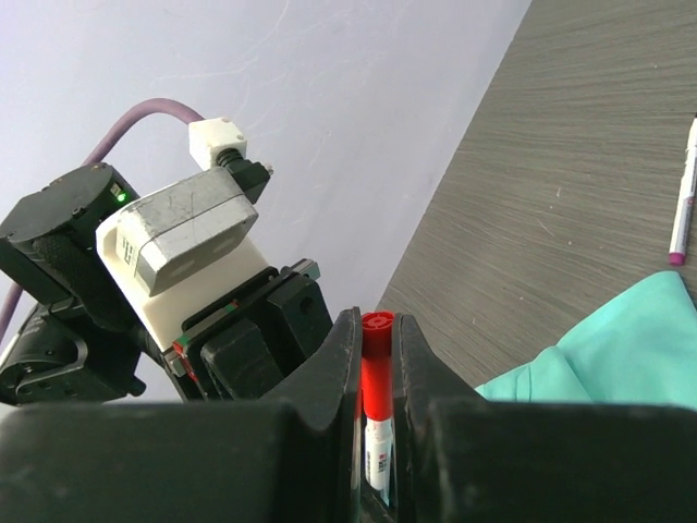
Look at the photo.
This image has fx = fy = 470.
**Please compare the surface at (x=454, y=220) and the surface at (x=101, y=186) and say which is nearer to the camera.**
The surface at (x=101, y=186).

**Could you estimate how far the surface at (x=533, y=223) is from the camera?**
~0.493 meters.

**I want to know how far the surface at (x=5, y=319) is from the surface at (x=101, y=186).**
~0.165 meters.

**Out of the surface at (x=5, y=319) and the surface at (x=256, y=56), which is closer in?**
The surface at (x=5, y=319).

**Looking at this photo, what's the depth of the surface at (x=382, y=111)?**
~0.704 meters.

